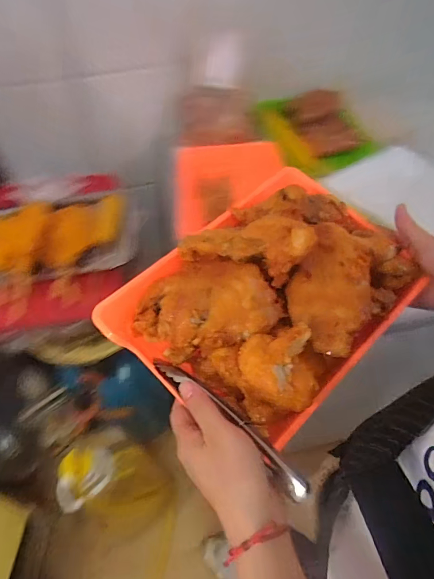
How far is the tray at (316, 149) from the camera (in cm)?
84.0
